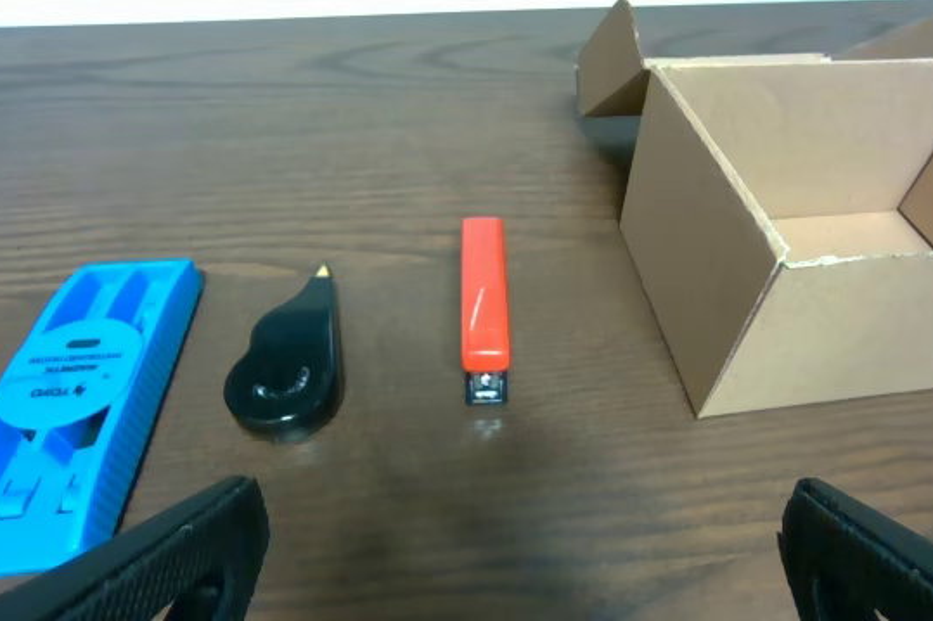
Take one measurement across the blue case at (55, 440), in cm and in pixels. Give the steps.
Real span ≈ 13.9 cm
Opposite edges: (6, 573), (122, 263)
Span in the image = √((122 - 6)² + (573 - 263)²) = 331 px
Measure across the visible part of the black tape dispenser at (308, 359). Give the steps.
Real span ≈ 4.8 cm
Opposite edges: (253, 329), (343, 378)
Span in the image = √((343 - 253)² + (378 - 329)²) = 102 px
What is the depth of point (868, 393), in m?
0.26
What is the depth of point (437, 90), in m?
0.44
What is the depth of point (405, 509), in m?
0.22
